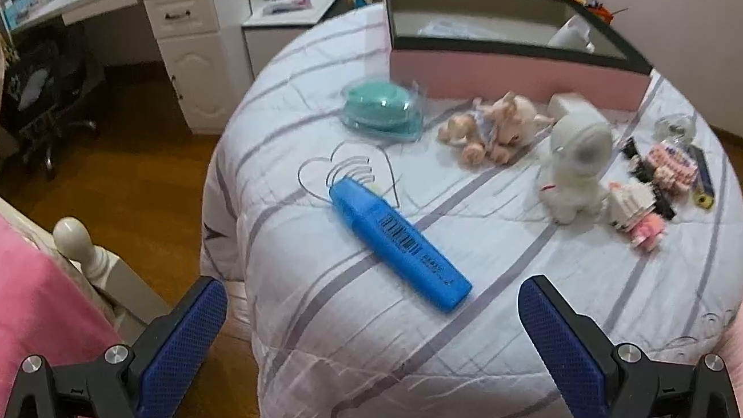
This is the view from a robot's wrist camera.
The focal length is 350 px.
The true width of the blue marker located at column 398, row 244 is 0.026 m.
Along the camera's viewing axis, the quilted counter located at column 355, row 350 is 0.173 m out.
